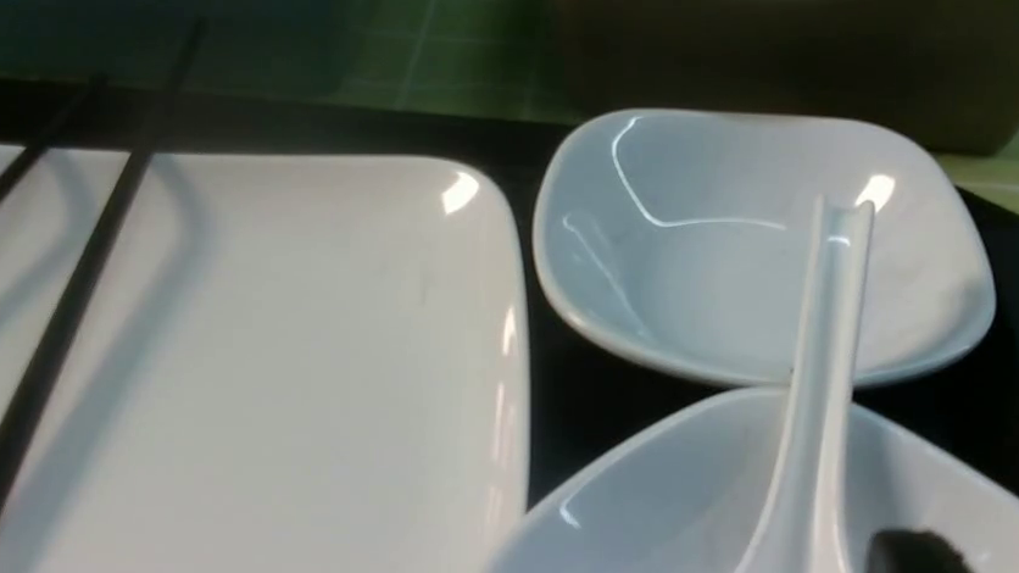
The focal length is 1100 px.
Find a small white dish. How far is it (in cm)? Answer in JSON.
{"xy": [681, 188], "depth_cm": 34.2}
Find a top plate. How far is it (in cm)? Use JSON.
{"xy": [269, 493], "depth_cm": 25.6}
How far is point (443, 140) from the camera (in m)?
0.362
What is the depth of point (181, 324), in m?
0.294
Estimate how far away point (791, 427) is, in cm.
24.5
